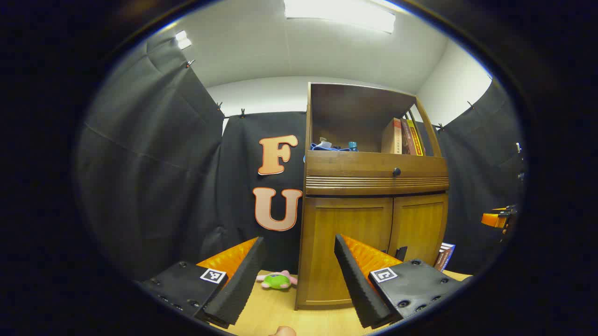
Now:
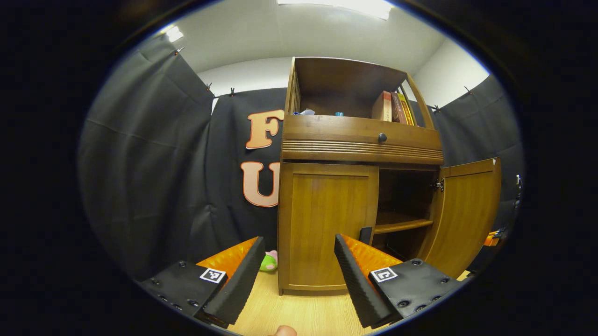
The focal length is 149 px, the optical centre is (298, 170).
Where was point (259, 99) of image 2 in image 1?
[270, 122]
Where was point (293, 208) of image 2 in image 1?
[315, 238]
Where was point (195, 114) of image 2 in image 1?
[207, 134]
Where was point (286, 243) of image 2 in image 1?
[307, 267]
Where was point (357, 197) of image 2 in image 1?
[373, 227]
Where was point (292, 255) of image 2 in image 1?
[311, 277]
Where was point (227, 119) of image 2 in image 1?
[238, 142]
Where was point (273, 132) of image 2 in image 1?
[285, 159]
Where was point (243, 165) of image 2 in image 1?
[255, 190]
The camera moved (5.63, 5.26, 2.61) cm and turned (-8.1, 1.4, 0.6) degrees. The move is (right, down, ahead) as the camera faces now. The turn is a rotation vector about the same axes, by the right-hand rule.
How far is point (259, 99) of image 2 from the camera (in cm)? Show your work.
Same point in image 1: (270, 122)
Lens distortion: too large to triangulate
Depth by eye ≈ 106.5 cm
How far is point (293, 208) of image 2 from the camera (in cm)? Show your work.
Same point in image 1: (315, 238)
Lens distortion: too large to triangulate
Depth by eye ≈ 39.6 cm
